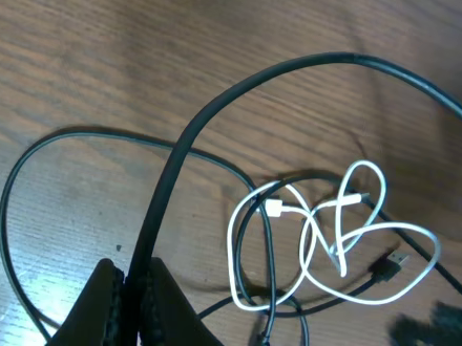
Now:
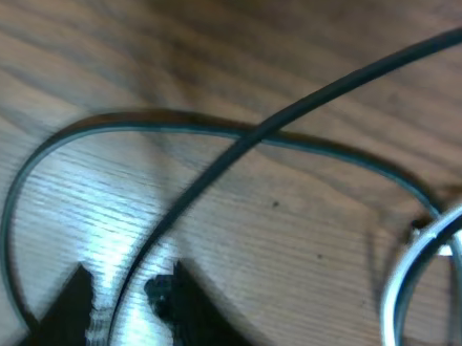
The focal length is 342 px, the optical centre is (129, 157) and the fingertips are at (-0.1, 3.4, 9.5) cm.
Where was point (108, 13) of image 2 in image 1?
[68, 77]
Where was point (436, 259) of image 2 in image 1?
[255, 213]
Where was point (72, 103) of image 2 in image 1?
[47, 126]
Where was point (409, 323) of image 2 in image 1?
[244, 253]
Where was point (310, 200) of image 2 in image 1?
[184, 181]
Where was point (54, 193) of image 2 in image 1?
[32, 182]
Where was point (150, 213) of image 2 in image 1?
[93, 193]
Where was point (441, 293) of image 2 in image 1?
[260, 234]
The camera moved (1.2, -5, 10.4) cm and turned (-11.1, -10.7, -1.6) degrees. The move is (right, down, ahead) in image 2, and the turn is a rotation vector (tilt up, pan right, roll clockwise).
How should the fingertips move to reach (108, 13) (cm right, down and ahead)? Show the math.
In image 1: (68, 77)
Lens distortion: small
Without the rotation = (68, 77) rotated by (11.1, 10.7, 1.6) degrees = (134, 4)
Disparity in x = 134 − 108 = 26 px
Pixels from centre = 134 − 129 = 5 px
Depth = (focal length × move right − pixels from centre × move ahead) / disparity = (342 × 1.2 − 5 × 10.4) / 26 = (410.4 − 52) / 26 = 358.4 / 26 = 13.8 cm
Right of the camera = (x − centre x) × depth / focal length = (108 − 129) × 13.8 / 342 = -0.8 cm
Down from the camera = (y − centre y) × depth / focal length = (13 − 157) × 13.8 / 342 = -5.8 cm
Offset = (right, down, depth) − fingertips = (-0.8, -5.8, 13.8) − (-0.1, 3.4, 9.5) = (-0.7, -9.2, 4.3) cm
Between the fingers? no
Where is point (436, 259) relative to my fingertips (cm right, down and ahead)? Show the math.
In image 1: (255, 213)
Lens distortion: small
Without the rotation = (255, 213) rotated by (11.1, 10.7, 1.6) degrees = (331, 153)
Disparity in y = 153 − 259 = -106 px
Pixels from centre = 153 − 157 = -4 px
Depth = (focal length × move down − pixels from centre × move ahead) / disparity = (342 × (-5) − (-4) × 10.4) / (-106) = (-1710 − (-41.6)) / (-106) = -1668.4 / (-106) = 15.7 cm
Right of the camera ≈ 14.3 cm
Down from the camera ≈ 4.8 cm
Offset = (right, down, depth) − fingertips = (14.3, 4.8, 15.7) − (-0.1, 3.4, 9.5) = (14.4, 1.4, 6.2) cm
Between the fingers? no
